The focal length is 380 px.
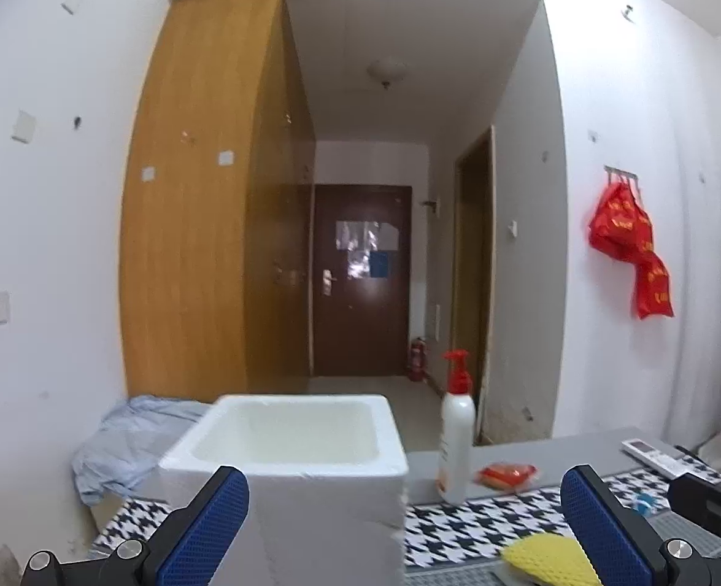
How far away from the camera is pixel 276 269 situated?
2123 millimetres

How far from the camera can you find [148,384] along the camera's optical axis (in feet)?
4.661

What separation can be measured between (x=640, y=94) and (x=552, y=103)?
1.855ft

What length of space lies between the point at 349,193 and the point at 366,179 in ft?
0.778

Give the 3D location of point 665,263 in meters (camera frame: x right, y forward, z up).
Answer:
(1.424, 1.367, 0.211)

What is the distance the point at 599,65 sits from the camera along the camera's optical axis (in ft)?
4.365

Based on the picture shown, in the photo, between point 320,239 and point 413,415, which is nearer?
point 413,415

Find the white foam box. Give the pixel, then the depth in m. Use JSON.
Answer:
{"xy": [303, 502], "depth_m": 0.219}

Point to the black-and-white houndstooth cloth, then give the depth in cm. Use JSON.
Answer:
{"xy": [450, 535], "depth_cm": 35.5}

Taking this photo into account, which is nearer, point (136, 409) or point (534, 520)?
point (534, 520)

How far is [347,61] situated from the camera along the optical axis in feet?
7.578

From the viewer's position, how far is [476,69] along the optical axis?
2.239 meters

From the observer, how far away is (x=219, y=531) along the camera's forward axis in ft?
0.269

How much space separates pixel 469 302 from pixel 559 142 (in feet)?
5.494

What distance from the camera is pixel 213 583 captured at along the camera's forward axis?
0.724 feet

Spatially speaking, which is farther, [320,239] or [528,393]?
[320,239]

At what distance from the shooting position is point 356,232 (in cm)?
397.1

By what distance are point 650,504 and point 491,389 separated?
6.032ft

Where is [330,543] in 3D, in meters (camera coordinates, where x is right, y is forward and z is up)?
(-0.026, 0.222, -0.172)
